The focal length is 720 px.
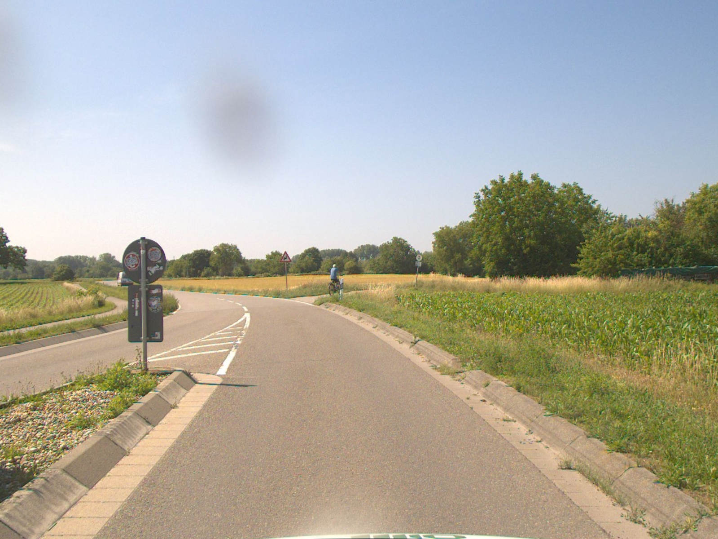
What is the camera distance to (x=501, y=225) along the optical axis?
6777cm

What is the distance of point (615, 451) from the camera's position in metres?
5.53

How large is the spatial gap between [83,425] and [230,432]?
53.4 inches

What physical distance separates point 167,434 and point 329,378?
3.52m

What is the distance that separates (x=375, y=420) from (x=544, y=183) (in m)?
65.3

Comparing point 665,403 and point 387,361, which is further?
point 387,361

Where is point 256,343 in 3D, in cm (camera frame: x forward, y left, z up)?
(1515, 213, -147)

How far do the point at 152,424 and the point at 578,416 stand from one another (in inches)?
159

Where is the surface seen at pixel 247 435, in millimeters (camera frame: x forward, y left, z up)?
(6755, 1034, -1463)

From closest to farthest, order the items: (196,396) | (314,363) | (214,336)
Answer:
(196,396) < (314,363) < (214,336)

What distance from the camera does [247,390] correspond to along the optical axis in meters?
9.06

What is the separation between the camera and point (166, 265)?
997cm

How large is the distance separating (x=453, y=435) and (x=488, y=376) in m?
2.86

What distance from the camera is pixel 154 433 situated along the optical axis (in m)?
6.78

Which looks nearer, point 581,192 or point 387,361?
point 387,361

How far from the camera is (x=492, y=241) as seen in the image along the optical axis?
69119 mm

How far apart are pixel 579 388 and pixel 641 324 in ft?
33.6

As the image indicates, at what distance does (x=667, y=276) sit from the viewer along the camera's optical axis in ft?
161

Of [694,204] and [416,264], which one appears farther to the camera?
[694,204]

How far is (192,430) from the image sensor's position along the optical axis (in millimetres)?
6912

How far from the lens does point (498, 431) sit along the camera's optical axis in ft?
22.5

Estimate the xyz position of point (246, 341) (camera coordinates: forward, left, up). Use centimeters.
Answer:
(1571, 244, -147)

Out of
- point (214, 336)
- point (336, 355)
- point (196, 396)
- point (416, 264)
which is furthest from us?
point (416, 264)
